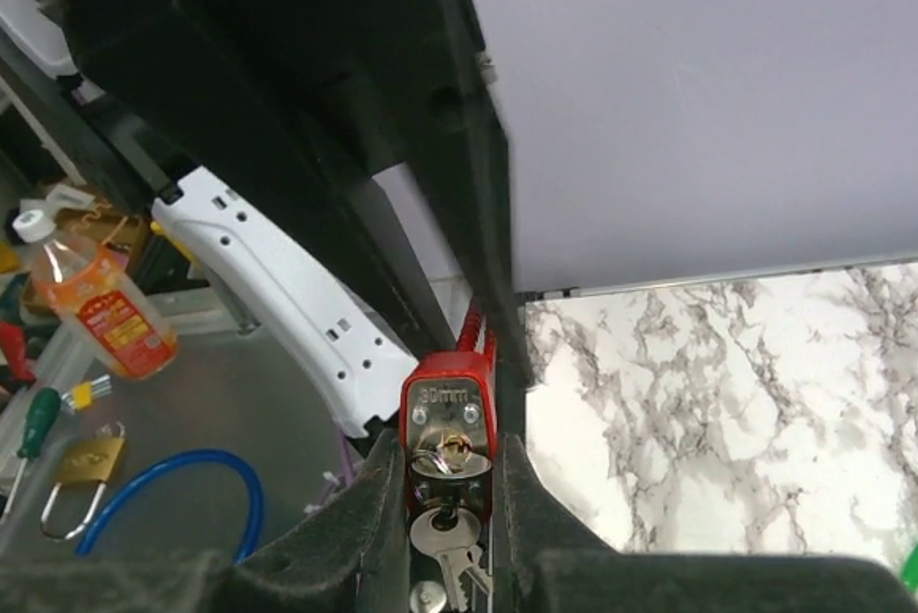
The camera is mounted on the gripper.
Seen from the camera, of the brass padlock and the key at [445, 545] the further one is the brass padlock.
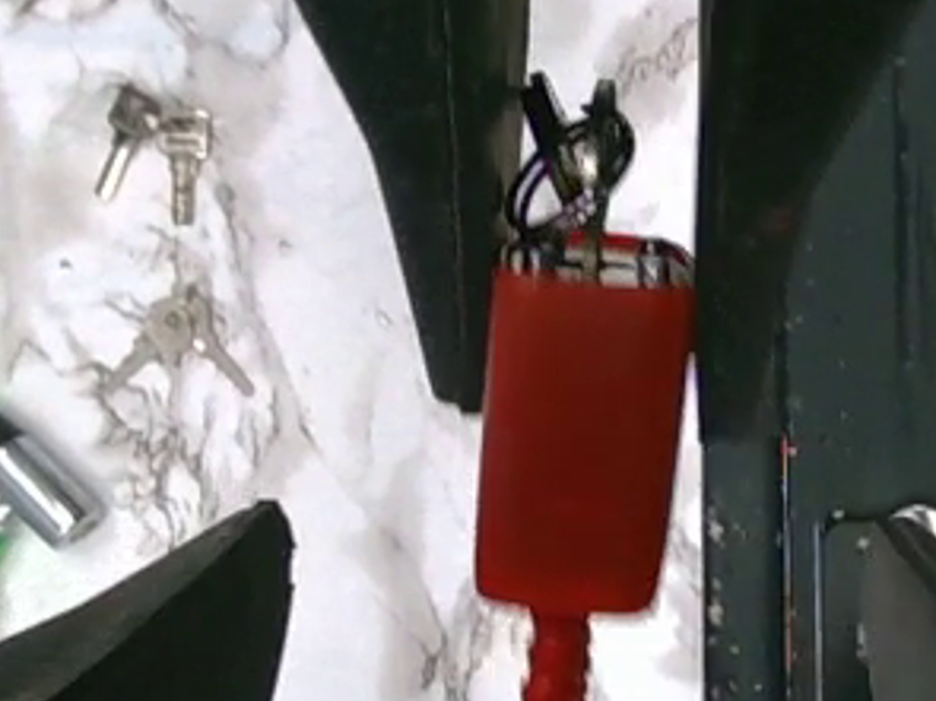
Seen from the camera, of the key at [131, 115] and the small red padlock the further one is the key.
